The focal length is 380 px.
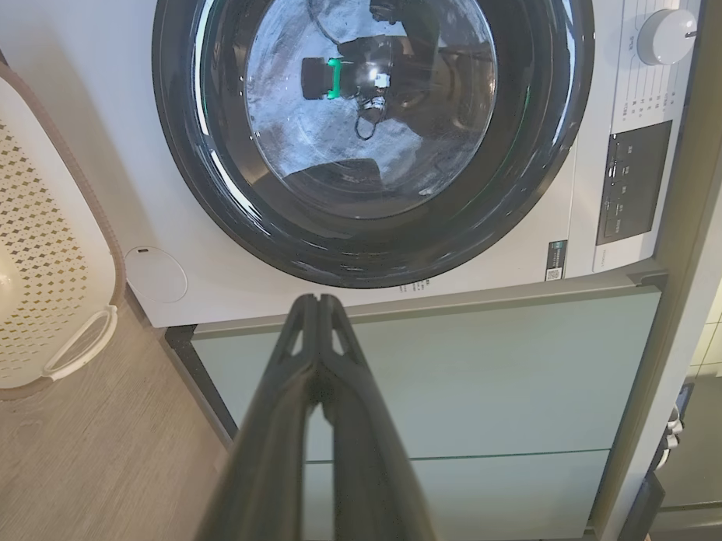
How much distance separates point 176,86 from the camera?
42.6 centimetres

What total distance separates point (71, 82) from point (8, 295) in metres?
0.29

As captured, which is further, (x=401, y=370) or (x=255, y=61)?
(x=401, y=370)

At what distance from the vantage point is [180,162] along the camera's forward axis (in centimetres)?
46.7

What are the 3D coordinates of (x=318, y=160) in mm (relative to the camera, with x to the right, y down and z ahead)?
(-59, -150, 512)

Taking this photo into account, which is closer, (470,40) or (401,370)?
(470,40)

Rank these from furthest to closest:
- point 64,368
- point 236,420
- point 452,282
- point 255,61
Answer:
point 236,420 > point 452,282 > point 255,61 > point 64,368

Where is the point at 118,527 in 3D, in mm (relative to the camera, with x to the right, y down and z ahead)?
(-390, 417, 578)

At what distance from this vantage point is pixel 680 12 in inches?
15.38

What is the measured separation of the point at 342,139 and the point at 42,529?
2.121 ft

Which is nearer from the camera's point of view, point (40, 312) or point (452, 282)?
point (40, 312)

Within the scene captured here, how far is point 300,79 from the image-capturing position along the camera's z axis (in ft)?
1.52

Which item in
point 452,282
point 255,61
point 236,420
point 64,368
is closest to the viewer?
point 64,368

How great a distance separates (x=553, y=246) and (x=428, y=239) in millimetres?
175

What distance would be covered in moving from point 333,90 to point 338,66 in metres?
0.03

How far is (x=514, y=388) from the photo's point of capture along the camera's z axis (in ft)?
2.33

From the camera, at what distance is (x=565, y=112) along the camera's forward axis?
1.415 ft

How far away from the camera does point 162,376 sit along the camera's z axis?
2.405ft

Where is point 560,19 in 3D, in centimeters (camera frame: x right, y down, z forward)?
(20.2, -25.5, 38.8)

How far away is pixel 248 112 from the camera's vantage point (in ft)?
1.59

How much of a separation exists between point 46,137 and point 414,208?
447 millimetres

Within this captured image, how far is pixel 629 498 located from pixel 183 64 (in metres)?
1.17

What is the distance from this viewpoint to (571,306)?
1.971ft
